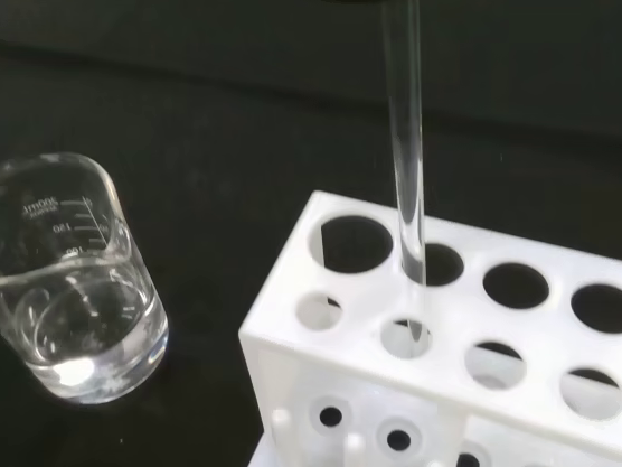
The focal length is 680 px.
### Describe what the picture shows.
A clear glass rod or tube is held upright over a white rack with round holes, beside a glass beaker partly filled with clear liquid on a dark surface.

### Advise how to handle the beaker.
Grip it gently around the sides and keep it upright so the liquid doesn't spill.

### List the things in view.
A glass beaker of clear liquid, a white rack with round holes, and a clear glass rod or tube on a black surface.

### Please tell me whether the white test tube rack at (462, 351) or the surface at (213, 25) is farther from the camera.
The surface at (213, 25)

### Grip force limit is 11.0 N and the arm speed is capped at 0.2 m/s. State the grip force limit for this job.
11.0 N

